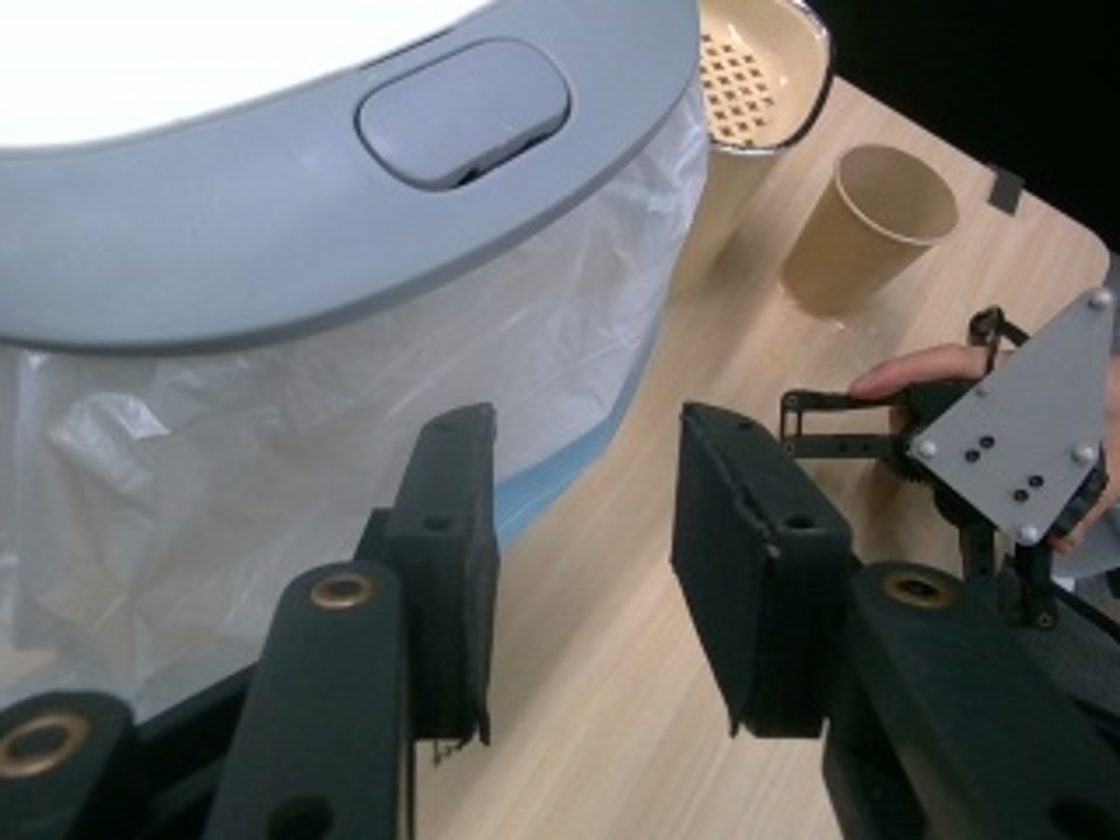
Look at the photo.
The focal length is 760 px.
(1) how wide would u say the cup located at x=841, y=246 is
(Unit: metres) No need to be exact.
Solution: Close to 0.06 metres.
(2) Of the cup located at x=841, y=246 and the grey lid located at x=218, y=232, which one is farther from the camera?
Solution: I'd go with the cup.
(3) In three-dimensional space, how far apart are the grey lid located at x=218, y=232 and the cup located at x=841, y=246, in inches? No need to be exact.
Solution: The distance is about 15 inches.
